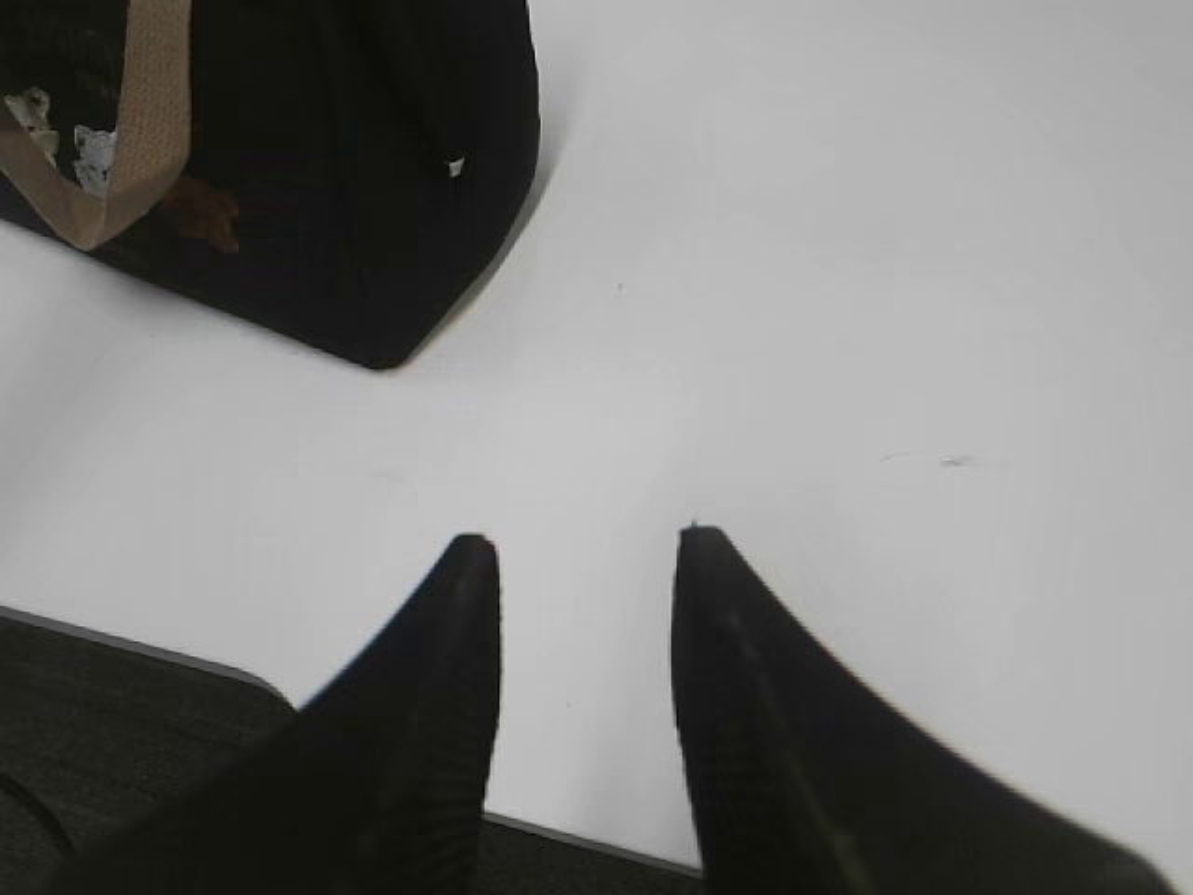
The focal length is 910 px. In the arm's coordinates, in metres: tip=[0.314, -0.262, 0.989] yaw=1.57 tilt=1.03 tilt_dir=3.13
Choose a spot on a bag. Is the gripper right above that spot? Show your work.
Bag: pixel (336, 170)
Where the gripper would land: (569, 871)
Gap right in the image: about -0.087 m
Gap up in the image: about 0.222 m
Image right, in the arm's axes = (cos(yaw), sin(yaw)) = (cos(1.57), sin(1.57)) = (0.001, 1.000)
Image up, in the arm's axes = (-sin(yaw), cos(yaw)) = (-1.000, 0.001)
Move = gap right * image right + gap up * image up = -0.087 * (0.001, 1.000) + 0.222 * (-1.000, 0.001) = (-0.222, -0.087) m
Goal = tip + move = (0.314, -0.262) + (-0.222, -0.087) = (0.092, -0.349) m
Distance to move = sqrt((-0.222)^2 + (-0.087)^2) = 0.238 m
Lined up (within 0.02 m)? 0.238 >= 0.02, so no
